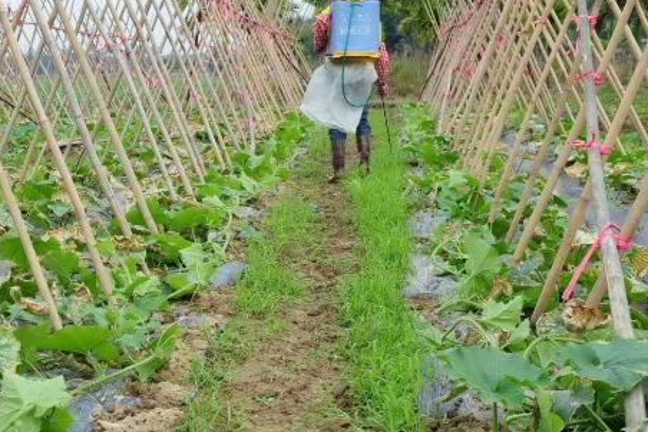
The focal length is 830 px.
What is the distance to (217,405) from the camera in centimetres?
293

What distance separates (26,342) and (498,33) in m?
4.51

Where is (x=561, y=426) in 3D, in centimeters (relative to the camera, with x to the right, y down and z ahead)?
(60, 54, 212)

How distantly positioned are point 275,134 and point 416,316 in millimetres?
6475

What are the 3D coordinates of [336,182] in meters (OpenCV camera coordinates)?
(0.11, -0.30, 7.64)

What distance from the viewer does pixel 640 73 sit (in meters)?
2.98

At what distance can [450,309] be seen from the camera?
358cm

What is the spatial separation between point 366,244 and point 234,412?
2.19 m

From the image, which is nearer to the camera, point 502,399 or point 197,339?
point 502,399

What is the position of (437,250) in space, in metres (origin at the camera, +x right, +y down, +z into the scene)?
(0.60, 0.18, 4.40)

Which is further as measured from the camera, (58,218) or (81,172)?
(81,172)

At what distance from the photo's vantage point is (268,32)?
43.5 feet

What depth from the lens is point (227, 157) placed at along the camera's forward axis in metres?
6.83

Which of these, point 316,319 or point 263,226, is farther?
point 263,226

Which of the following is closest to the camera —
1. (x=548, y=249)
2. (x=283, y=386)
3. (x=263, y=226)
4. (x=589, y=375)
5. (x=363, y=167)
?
(x=589, y=375)

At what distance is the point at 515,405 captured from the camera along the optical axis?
216cm

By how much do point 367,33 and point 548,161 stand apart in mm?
1906

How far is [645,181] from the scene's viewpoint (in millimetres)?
2530

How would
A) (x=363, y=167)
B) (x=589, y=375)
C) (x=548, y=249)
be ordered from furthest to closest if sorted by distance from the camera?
(x=363, y=167) → (x=548, y=249) → (x=589, y=375)

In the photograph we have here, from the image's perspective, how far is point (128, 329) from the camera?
3.02m

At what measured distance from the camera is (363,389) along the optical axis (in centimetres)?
299

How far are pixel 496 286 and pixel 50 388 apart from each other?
1.89m

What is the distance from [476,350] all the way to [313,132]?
385 inches
